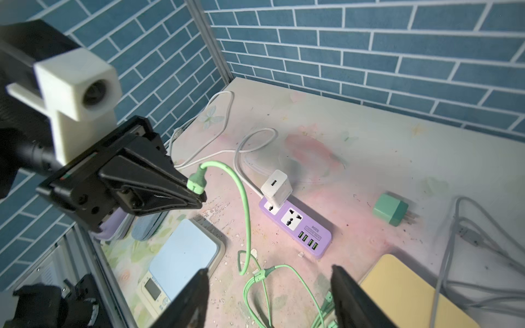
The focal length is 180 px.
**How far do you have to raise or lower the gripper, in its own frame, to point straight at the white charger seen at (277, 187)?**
Move the gripper 4.0 inches down.

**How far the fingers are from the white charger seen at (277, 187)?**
About 10.4 inches straight-line.

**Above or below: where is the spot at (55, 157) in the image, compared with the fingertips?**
The spot at (55, 157) appears above the fingertips in the image.

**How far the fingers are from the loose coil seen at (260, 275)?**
About 11.8 inches straight-line.

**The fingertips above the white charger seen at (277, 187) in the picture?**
No.

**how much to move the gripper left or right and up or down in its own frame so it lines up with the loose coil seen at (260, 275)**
The gripper should go 0.5 inches left and 9.6 inches down.

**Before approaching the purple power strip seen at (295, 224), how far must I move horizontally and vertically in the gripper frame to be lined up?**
Move 2.3 inches right and 6.6 inches down.

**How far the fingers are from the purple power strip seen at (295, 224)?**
About 11.2 inches straight-line.

